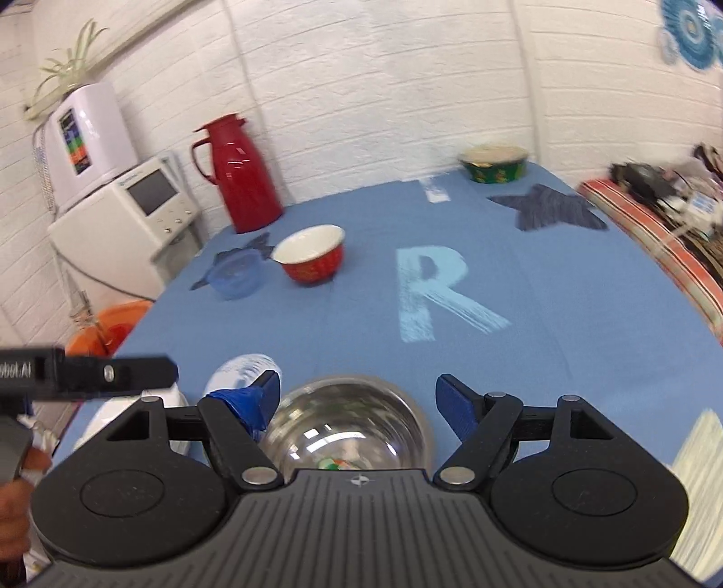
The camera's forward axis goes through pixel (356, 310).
xyz of the red thermos jug relative to the camera, in centimeters, axes x forward, y left, z up.
Answer:
(73.8, 28.4, 27.8)
